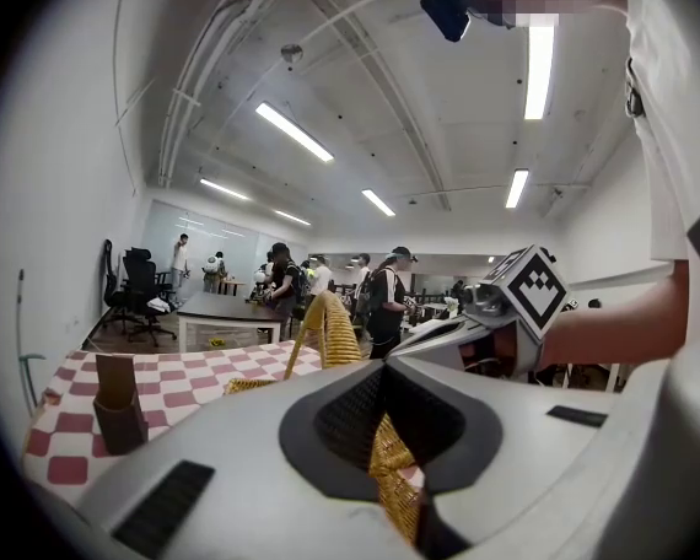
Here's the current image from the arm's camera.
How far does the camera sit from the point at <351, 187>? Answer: 442.8 cm or so.
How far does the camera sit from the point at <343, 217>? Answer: 593.9 cm or so.
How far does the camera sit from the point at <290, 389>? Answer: 7.1 cm or so.
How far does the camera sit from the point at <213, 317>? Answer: 116.8 cm or so.
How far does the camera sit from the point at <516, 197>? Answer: 211.0 cm or so.
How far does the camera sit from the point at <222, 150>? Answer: 331.8 cm or so.
